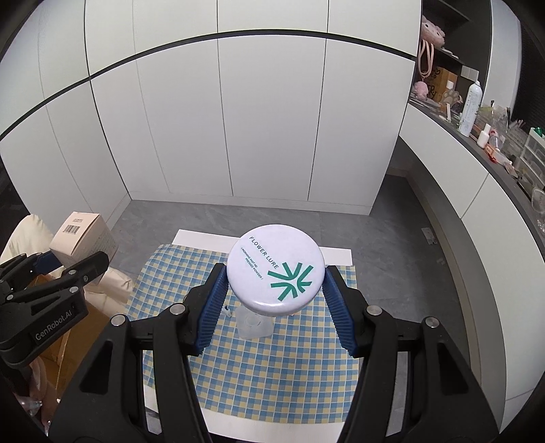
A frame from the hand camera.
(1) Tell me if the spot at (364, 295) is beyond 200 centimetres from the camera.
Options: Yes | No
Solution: No
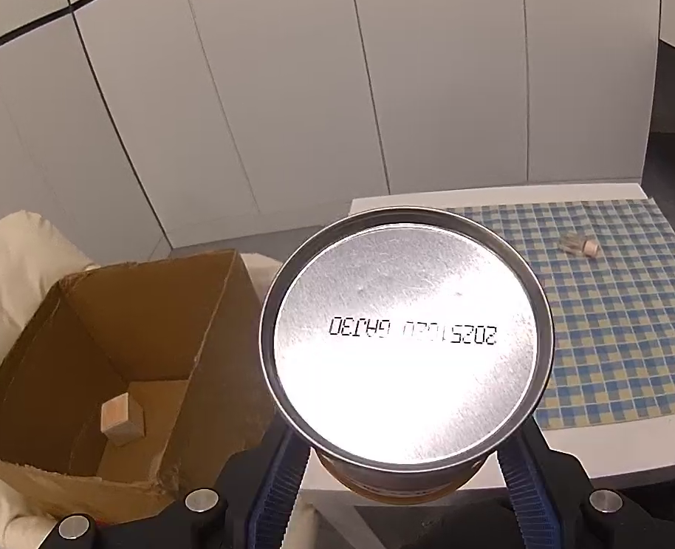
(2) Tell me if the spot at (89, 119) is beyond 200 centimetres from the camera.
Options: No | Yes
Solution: No
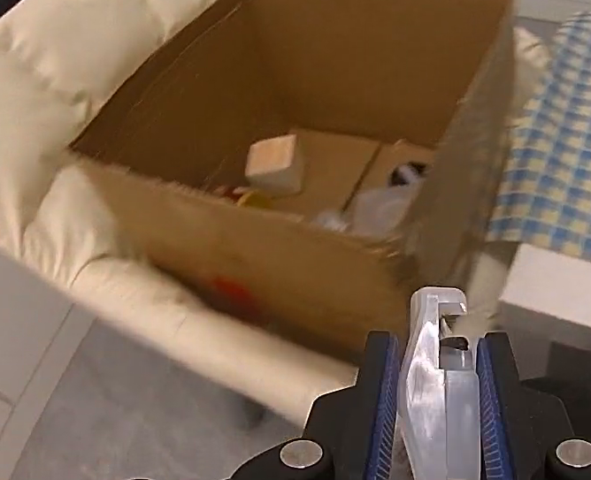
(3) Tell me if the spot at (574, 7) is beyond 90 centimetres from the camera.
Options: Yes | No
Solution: Yes
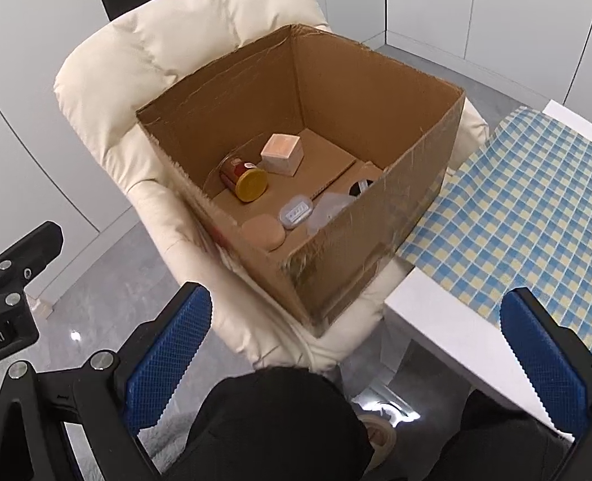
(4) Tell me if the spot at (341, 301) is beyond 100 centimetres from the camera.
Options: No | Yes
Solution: No
